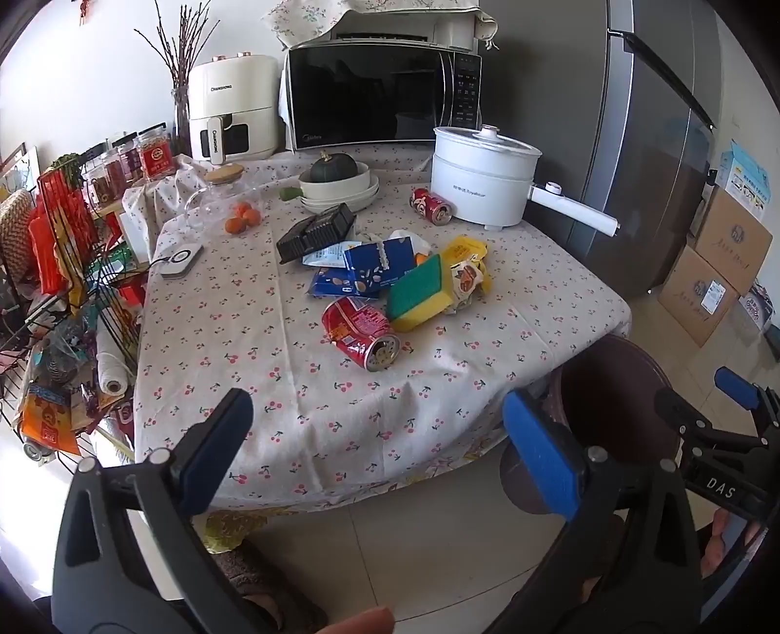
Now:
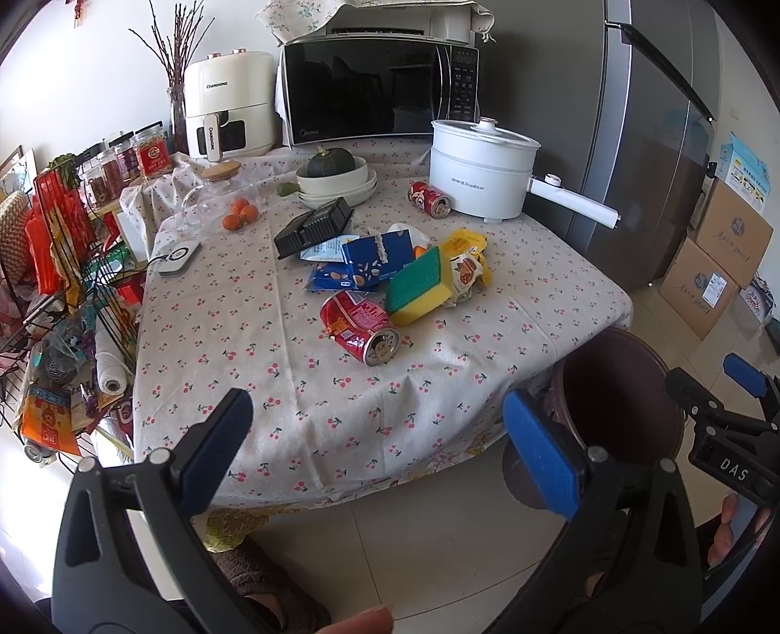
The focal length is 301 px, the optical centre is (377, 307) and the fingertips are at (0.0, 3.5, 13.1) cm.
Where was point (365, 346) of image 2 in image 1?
[366, 352]
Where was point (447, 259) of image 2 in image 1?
[448, 266]
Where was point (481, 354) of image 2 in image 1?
[481, 361]
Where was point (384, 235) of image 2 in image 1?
[386, 242]
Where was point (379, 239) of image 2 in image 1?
[380, 245]
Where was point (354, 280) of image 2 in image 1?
[356, 286]
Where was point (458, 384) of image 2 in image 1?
[458, 390]
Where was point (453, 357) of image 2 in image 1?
[452, 363]
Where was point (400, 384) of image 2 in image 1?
[400, 389]
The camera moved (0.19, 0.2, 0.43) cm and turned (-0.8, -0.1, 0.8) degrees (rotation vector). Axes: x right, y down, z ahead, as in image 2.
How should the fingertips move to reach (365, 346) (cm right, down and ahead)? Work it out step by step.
Match in image 1: (366, 352)
Lens distortion: small
With the camera's turn undone = (366, 352) rotated by (0.8, 0.1, -0.8) degrees = (367, 348)
Disparity in x = 367 - 365 = 2 px, too small to triangulate
Depth by eye ≈ 29.1 cm
Right of the camera = (x - centre x) × depth / focal length = (365 - 377) × 29.1 / 301 = -1.2 cm
Down from the camera = (y - centre y) × depth / focal length = (346 - 307) × 29.1 / 301 = 3.8 cm
Offset = (right, down, depth) - fingertips = (-1.2, 3.8, 29.1) - (0.0, 3.5, 13.1) = (-1.2, 0.3, 16.0) cm
Between the fingers? no
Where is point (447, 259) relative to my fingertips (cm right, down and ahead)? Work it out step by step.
Match in image 1: (448, 266)
Lens distortion: small
With the camera's turn undone = (448, 266) rotated by (0.8, 0.1, -0.8) degrees = (448, 261)
Disparity in y = 261 - 259 = 2 px, too small to triangulate
Depth by eye ≈ 33.8 cm
Right of the camera ≈ 8.1 cm
Down from the camera ≈ -5.5 cm
Offset = (right, down, depth) - fingertips = (8.1, -5.5, 33.8) - (0.0, 3.5, 13.1) = (8.1, -9.0, 20.7) cm
Between the fingers? no
